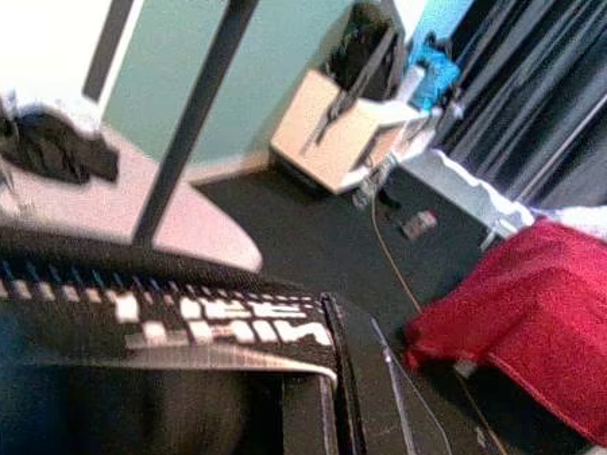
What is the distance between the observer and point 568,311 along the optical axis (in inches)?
52.48

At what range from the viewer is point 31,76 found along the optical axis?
0.926m

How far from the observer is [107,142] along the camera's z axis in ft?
3.110

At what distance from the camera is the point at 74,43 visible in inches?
39.44

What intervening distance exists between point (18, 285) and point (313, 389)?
1.59 inches

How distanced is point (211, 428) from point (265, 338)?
1.4 cm

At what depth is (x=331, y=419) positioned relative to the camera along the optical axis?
6.9cm

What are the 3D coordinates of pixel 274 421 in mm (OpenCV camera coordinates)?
(-4, 25, 70)

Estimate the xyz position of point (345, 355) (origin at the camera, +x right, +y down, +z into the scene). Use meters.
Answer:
(0.006, 0.018, 0.076)

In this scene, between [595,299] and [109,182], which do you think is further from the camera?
[595,299]

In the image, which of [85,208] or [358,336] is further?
[85,208]

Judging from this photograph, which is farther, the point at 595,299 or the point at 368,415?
the point at 595,299

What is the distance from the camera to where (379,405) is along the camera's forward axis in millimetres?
72

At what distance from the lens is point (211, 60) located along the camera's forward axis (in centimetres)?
39.6

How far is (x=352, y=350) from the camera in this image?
0.252ft
